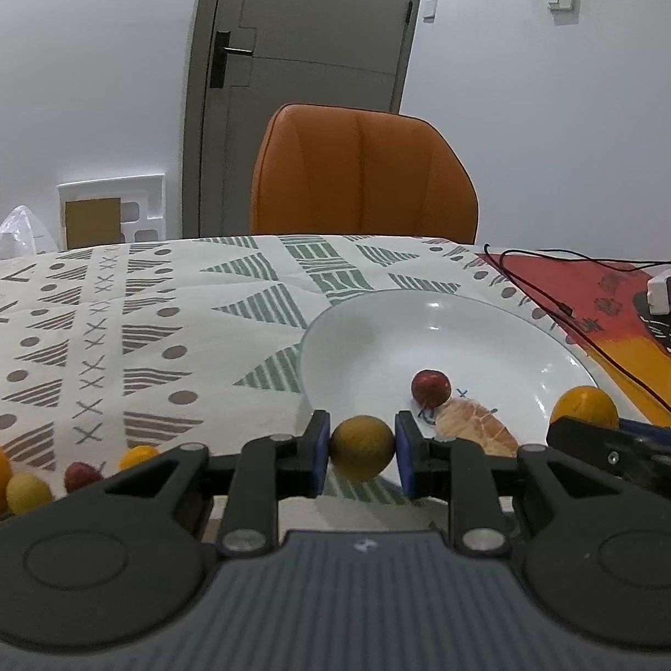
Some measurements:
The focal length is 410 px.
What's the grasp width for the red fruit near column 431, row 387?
0.026 metres
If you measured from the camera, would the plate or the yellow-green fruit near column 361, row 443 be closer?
The yellow-green fruit
